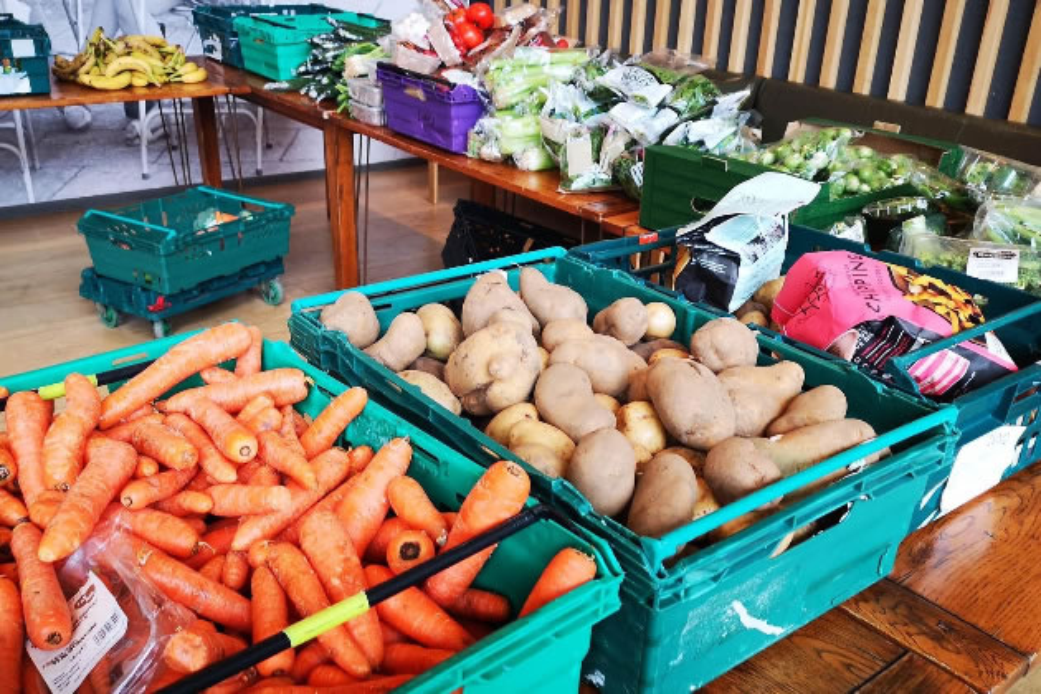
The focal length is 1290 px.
What's the overall length of the teal crate near (x=721, y=565)? Write numbers in words.
Answer: Fifty-five centimetres
What's the teal crate near (x=721, y=565)'s width? Write numbers in words.
Answer: Thirty-three centimetres
Could you tell me the width of the potato near (x=493, y=369)? Write numbers in words.
Answer: Eight centimetres
width of the carrot near (x=341, y=575)? Write numbers in words.
Answer: Four centimetres
